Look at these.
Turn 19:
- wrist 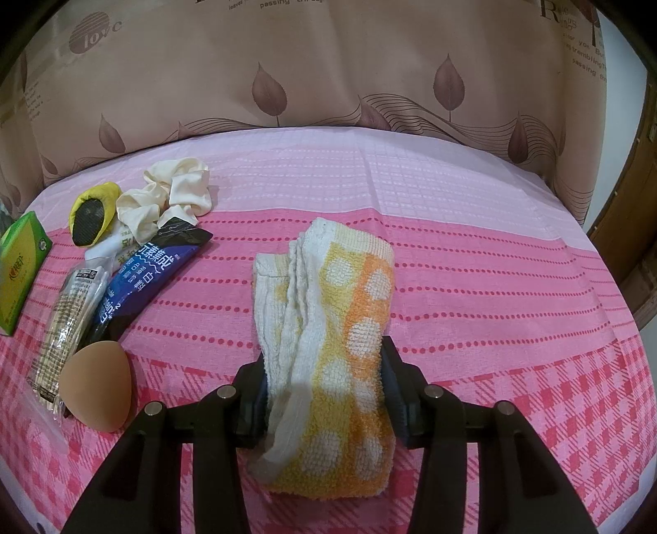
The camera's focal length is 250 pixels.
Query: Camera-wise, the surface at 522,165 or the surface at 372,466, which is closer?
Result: The surface at 372,466.
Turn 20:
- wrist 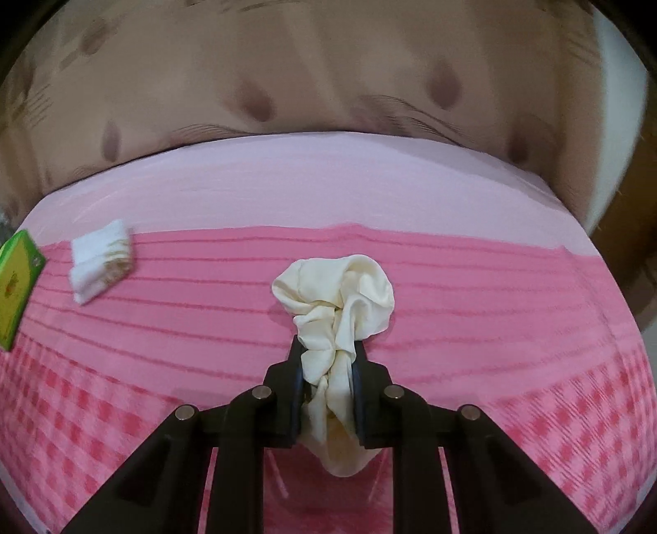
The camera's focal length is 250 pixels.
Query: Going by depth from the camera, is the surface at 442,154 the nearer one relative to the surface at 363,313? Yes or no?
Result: No.
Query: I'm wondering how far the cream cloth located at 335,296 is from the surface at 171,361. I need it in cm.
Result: Approximately 10 cm.
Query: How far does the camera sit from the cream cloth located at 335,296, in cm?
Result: Approximately 11 cm.
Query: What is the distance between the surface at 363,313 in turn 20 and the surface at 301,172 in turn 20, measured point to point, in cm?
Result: Approximately 18 cm.
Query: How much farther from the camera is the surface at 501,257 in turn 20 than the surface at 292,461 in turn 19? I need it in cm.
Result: 11 cm.
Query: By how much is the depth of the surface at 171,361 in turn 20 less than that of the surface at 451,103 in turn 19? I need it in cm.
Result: 17 cm.
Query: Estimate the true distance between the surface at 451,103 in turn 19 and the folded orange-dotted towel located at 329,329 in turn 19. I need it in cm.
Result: Approximately 38 cm.
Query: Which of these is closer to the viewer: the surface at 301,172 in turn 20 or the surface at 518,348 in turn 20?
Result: The surface at 518,348 in turn 20.
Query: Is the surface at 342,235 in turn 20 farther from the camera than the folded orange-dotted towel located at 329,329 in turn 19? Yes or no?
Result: Yes.
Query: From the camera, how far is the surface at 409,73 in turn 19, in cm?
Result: Approximately 26 cm.
